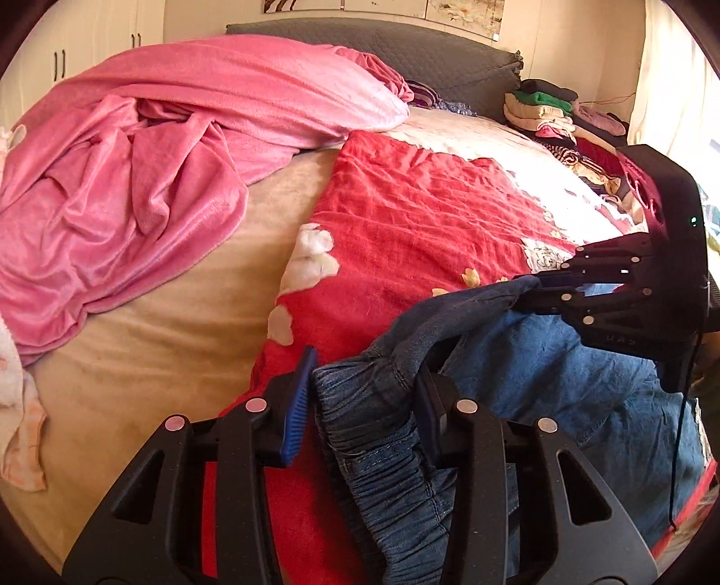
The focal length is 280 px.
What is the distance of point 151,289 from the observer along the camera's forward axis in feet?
0.70

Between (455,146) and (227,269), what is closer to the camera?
(227,269)

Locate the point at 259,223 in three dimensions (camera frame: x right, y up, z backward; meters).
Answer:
(-0.119, 0.076, -0.309)

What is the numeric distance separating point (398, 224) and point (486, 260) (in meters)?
0.10

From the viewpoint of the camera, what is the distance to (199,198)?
25.2cm

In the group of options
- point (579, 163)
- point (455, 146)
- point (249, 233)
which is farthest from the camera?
point (579, 163)

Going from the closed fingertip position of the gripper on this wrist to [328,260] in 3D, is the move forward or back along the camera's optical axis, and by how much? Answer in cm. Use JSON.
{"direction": "forward", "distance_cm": 8.8}

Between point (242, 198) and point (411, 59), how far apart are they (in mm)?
1874

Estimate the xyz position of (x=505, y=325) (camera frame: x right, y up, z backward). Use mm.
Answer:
(97, -26, -166)

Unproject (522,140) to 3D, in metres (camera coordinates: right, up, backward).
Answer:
(0.825, 0.745, -1.089)

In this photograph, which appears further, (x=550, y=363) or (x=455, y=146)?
(x=455, y=146)

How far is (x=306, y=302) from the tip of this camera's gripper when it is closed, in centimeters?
7.9

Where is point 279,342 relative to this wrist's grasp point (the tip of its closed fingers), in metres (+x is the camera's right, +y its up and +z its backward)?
(-0.053, -0.002, -0.046)

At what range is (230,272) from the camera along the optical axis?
0.780 ft

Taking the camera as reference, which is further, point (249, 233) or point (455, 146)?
point (455, 146)

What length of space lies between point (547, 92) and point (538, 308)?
1.93 m

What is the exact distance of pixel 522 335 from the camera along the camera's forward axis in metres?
0.17

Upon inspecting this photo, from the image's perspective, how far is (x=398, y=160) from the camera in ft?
1.53

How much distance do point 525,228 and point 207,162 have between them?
1.433 feet

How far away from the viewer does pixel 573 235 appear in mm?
365

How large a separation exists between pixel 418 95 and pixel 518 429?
5.787ft

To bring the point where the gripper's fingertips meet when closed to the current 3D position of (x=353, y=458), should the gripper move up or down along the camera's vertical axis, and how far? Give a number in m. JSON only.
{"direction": "down", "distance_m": 0.041}

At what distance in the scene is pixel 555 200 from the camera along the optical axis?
471 mm

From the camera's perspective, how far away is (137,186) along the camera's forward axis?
0.720 feet

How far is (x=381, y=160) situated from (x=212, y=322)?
1.300 feet

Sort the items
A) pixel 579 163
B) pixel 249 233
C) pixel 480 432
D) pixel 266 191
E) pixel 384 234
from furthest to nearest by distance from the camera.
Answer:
pixel 579 163 > pixel 266 191 > pixel 249 233 > pixel 384 234 > pixel 480 432

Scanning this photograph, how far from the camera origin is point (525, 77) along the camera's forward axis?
1347mm
